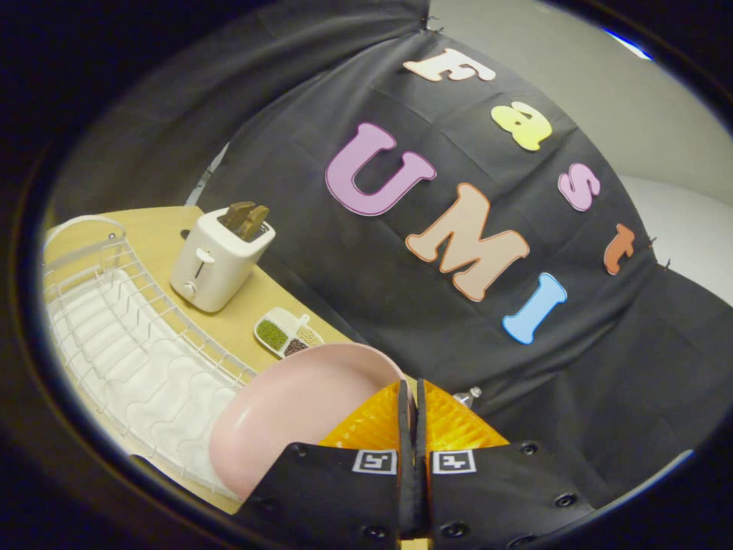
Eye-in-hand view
**Where in the image do you see a white toaster, and how far from the camera (in meters)?**
(215,263), 0.391 m

**How much farther than the small white divided dish located at (288,334) is the spot at (598,347) from the camera, in meters?**
approximately 0.151 m

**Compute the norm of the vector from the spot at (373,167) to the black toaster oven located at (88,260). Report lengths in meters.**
no black toaster oven in view

